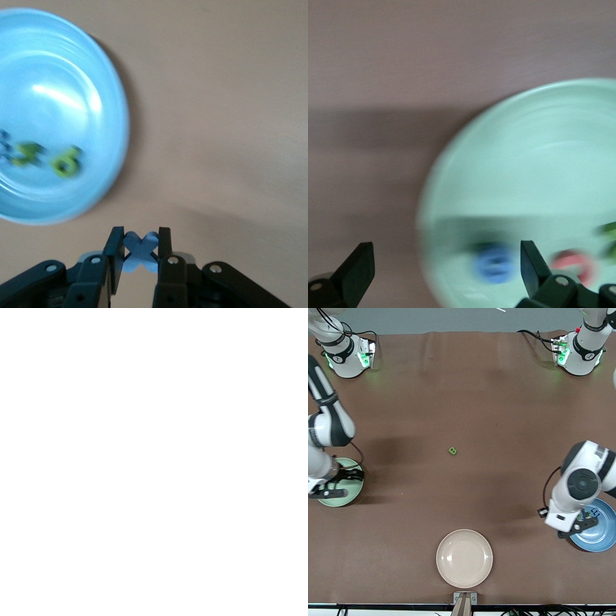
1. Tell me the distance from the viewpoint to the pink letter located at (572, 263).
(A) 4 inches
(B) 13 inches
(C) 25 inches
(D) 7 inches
D
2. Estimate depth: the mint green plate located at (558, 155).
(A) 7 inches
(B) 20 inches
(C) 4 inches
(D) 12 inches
A
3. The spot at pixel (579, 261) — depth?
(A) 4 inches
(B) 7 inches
B
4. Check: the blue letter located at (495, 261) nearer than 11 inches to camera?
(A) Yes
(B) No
A
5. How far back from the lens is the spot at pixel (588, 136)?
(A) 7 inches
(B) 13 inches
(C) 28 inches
A
